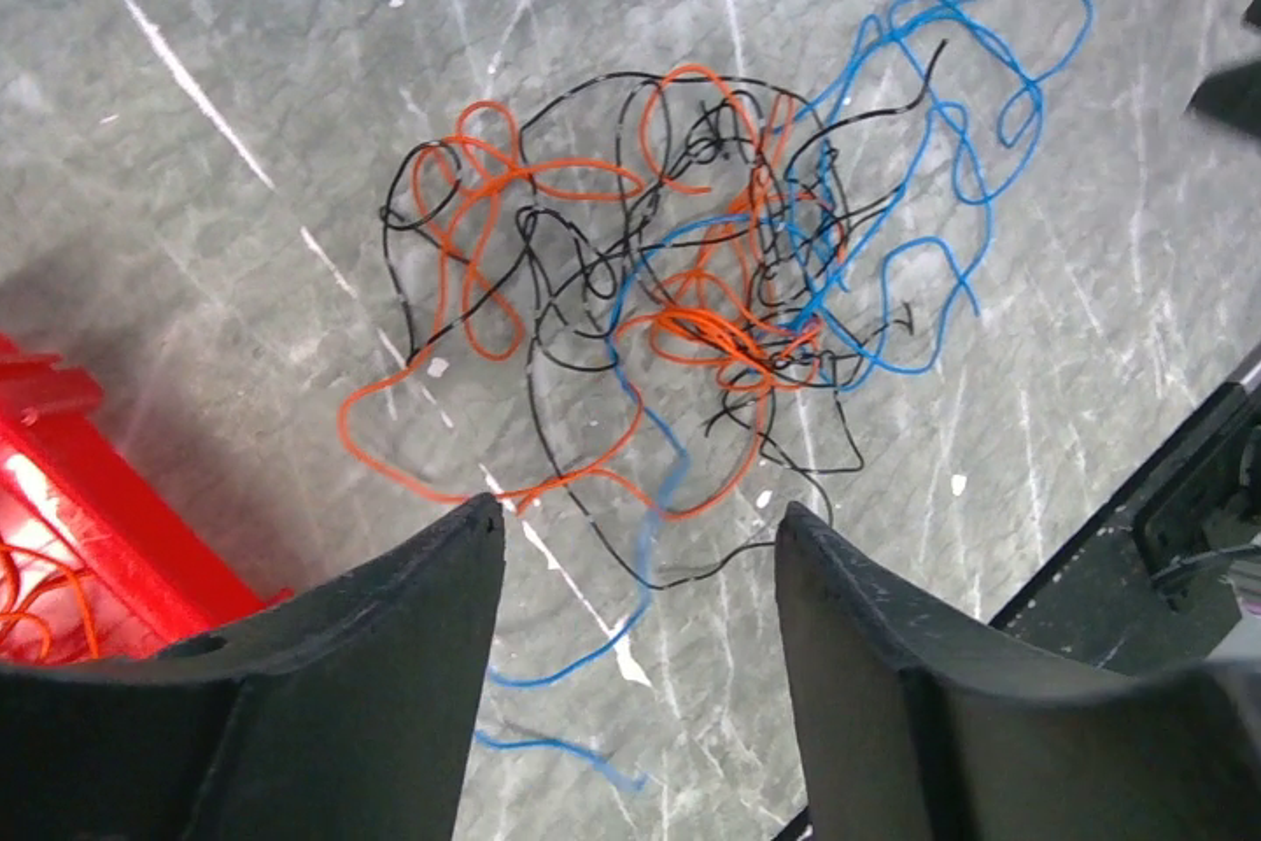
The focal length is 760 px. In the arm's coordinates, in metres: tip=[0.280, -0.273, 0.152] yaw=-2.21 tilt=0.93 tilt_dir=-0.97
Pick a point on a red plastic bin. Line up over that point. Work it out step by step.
Red plastic bin: at (25, 463)
Where the gripper would land: (502, 460)
Error right in the picture ≈ -0.117 m
Error up in the picture ≈ 0.008 m
Picture right, in the arm's axes = (cos(yaw), sin(yaw)) = (cos(-2.21), sin(-2.21)) = (-0.597, -0.803)
Picture up, in the arm's axes = (-sin(yaw), cos(yaw)) = (0.803, -0.597)
Move = error right * picture right + error up * picture up = -0.117 * (-0.597, -0.803) + 0.008 * (0.803, -0.597) = (0.076, 0.089) m
Target = tip + move = (0.280, -0.273) + (0.076, 0.089) = (0.356, -0.184) m
Length of the move = sqrt(0.076^2 + 0.089^2) = 0.117 m
Lined up already (within 0.02 m)? 0.117 >= 0.02, so no
